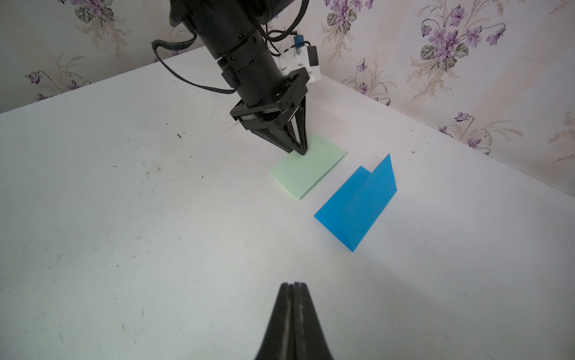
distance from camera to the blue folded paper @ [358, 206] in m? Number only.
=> 0.241
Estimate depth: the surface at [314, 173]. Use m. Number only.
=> 0.302
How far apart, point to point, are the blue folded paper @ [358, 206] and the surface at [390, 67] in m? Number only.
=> 0.337
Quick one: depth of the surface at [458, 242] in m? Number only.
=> 0.253
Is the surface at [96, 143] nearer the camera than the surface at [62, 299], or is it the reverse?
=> surface at [62, 299]
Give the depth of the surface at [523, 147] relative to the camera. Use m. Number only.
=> 0.357
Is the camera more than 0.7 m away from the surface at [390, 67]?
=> No.
